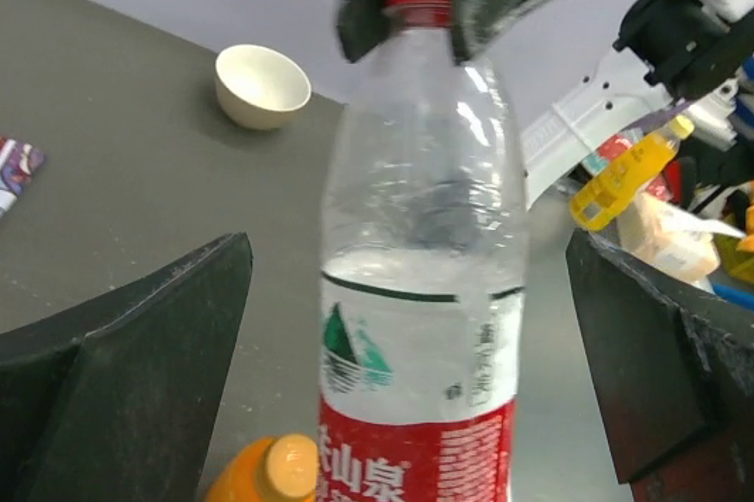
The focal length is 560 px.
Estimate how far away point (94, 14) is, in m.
0.69
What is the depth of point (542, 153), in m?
0.54
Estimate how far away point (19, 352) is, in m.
0.07
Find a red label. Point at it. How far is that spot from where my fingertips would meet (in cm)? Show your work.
Where the fingertips would meet: pixel (406, 245), depth ≈ 14.9 cm
Red label: pixel (415, 467), depth ≈ 15.7 cm
Forward = object depth - fingertip depth = 15.7 - 14.9 = 0.8 cm
Right of the fingertips ≈ 0.3 cm
Down from the fingertips ≈ 6.4 cm
Straight-line distance = sqrt(forward^2 + right^2 + down^2) = sqrt(0.8^2 + 0.3^2 + 6.4^2) = 6.5 cm
